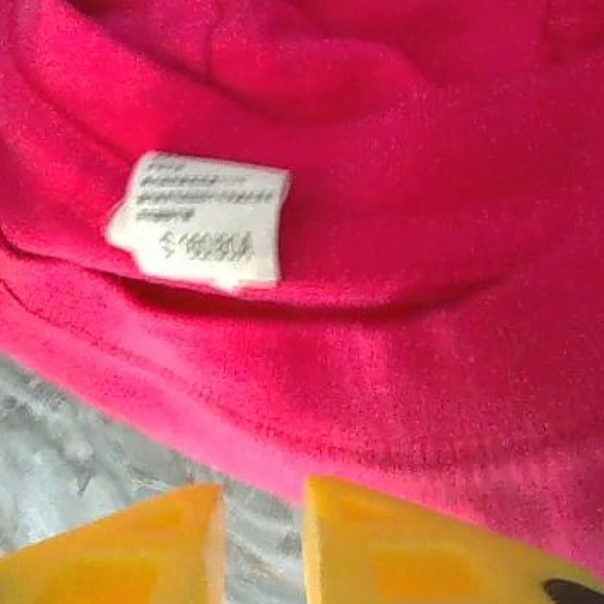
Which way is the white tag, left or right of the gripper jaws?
Left.
